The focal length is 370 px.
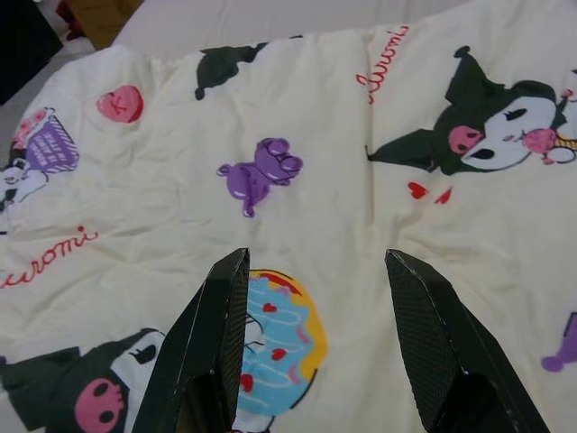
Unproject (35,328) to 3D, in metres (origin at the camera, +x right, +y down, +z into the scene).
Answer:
(-0.244, 0.104, 0.366)

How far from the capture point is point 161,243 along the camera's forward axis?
1.343 ft

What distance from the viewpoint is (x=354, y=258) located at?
14.02 inches

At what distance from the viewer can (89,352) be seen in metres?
0.34

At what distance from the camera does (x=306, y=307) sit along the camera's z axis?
33.4 centimetres

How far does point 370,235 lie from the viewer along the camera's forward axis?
0.37 metres

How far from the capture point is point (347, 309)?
32.5 cm

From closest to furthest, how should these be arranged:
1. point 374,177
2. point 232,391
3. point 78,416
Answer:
point 232,391 < point 78,416 < point 374,177

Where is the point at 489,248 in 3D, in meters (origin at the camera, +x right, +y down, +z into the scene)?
(0.180, 0.024, 0.328)

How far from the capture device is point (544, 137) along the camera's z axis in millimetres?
380

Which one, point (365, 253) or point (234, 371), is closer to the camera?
point (234, 371)

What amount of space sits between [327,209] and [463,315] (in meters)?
0.32

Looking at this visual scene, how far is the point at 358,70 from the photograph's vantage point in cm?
51.4

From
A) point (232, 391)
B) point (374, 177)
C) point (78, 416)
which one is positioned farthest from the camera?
point (374, 177)

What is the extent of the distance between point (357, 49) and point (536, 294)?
0.41 meters

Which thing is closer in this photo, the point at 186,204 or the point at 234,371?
the point at 234,371

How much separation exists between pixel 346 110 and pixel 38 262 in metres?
0.41

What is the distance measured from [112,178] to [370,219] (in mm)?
335

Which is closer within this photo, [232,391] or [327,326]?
[232,391]

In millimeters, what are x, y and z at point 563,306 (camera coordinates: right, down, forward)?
(206, 63, 278)

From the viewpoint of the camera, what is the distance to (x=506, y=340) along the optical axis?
276 mm

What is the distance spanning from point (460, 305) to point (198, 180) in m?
0.41

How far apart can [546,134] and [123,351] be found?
46.1 cm
